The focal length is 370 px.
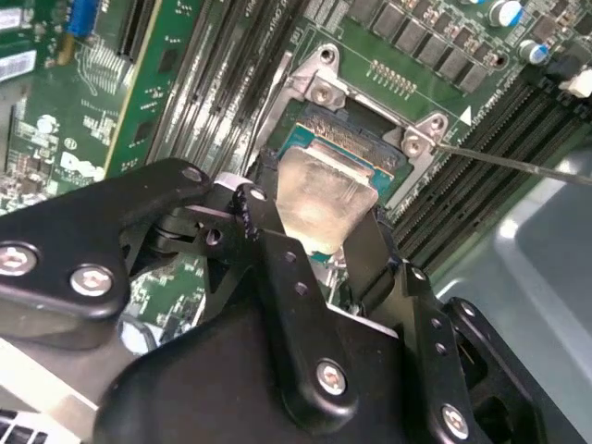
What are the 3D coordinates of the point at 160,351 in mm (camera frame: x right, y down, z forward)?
(-22, 22, 61)

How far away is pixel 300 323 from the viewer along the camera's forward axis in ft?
0.228

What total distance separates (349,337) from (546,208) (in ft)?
0.469

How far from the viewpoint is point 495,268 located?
7.09 inches

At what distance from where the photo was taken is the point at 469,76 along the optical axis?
14.3cm

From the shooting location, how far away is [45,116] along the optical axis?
157 millimetres

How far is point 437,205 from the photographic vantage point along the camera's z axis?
0.584ft

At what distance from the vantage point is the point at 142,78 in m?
0.121

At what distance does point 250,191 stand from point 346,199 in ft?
0.157

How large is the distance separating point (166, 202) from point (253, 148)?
80 millimetres

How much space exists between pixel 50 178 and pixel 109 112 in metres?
0.049

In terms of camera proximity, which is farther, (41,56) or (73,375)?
(41,56)

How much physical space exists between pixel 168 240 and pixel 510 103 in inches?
5.64

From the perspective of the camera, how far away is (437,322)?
9.6 centimetres

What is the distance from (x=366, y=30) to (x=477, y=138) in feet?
0.223

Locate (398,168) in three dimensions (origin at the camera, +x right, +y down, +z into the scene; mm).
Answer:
(48, -24, 170)

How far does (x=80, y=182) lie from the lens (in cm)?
17.6

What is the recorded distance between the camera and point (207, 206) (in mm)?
106

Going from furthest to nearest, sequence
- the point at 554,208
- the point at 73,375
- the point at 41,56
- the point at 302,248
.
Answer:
the point at 554,208 → the point at 41,56 → the point at 302,248 → the point at 73,375

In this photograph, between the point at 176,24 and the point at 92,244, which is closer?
the point at 92,244

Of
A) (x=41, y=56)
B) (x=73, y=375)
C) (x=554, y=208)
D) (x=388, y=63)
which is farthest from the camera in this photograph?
(x=554, y=208)

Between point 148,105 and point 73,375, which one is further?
point 148,105

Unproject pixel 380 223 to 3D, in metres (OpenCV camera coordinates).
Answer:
(0.034, 0.001, 0.143)
